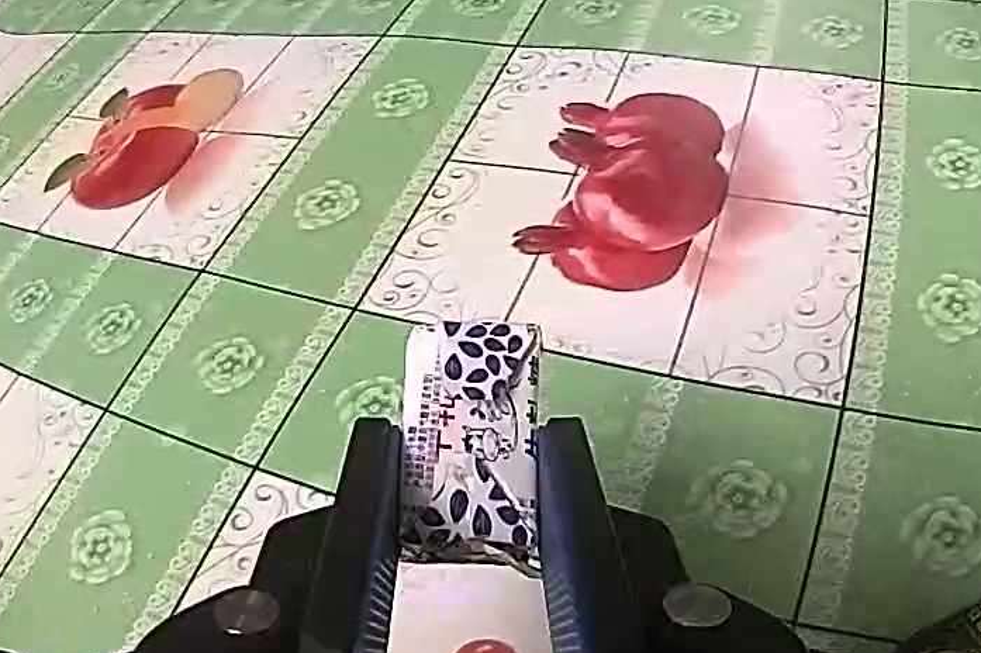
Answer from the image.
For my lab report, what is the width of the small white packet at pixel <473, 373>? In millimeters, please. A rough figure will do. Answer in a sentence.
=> It measures about 17 mm.
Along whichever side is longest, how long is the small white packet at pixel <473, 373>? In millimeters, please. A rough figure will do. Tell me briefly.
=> Roughly 34 mm at its longest.
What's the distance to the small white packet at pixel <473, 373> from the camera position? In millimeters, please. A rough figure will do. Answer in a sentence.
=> The depth is 121 mm.
